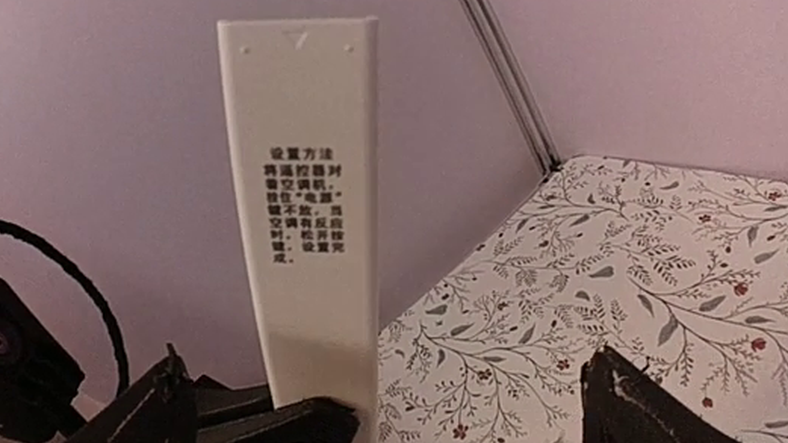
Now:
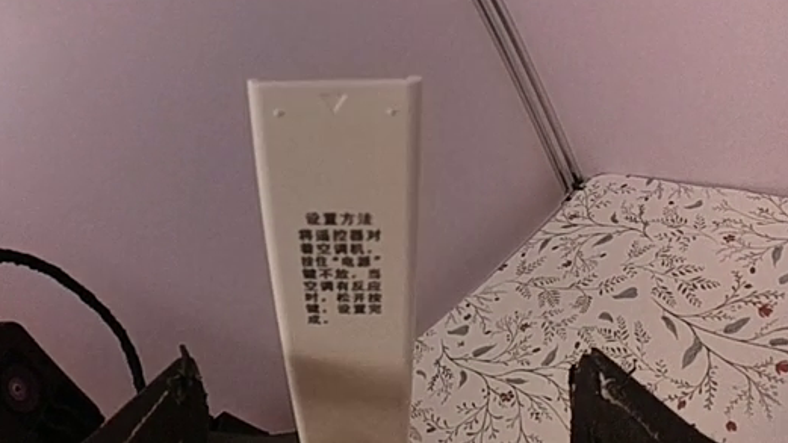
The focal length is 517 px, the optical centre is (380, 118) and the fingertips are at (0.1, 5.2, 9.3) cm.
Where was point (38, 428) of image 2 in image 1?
[19, 381]
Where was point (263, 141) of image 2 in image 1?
[231, 77]
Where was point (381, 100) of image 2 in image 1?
[340, 37]
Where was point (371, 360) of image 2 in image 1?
[336, 302]
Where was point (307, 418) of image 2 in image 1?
[277, 368]
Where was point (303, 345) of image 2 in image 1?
[270, 287]
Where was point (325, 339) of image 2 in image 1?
[291, 279]
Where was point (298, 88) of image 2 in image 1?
[263, 26]
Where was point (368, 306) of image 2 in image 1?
[331, 244]
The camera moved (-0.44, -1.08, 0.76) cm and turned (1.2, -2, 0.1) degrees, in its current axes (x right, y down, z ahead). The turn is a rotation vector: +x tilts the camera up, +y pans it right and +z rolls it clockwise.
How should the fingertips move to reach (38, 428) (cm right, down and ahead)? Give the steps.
In image 1: (19, 381)
Lens distortion: too large to triangulate
Depth by eye ≈ 11.2 cm
Right of the camera ≈ -10.3 cm
Down from the camera ≈ 9.3 cm
Offset = (right, down, depth) − fingertips = (-10.3, 9.3, 11.2) − (0.1, 5.2, 9.3) = (-10.4, 4.1, 1.9) cm
Between the fingers? no
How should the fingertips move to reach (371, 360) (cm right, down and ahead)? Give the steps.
In image 1: (336, 302)
Lens distortion: too large to triangulate
Depth by eye ≈ 10.3 cm
Right of the camera ≈ -0.2 cm
Down from the camera ≈ 5.2 cm
Offset = (right, down, depth) − fingertips = (-0.2, 5.2, 10.3) − (0.1, 5.2, 9.3) = (-0.3, 0.0, 1.0) cm
Between the fingers? maybe
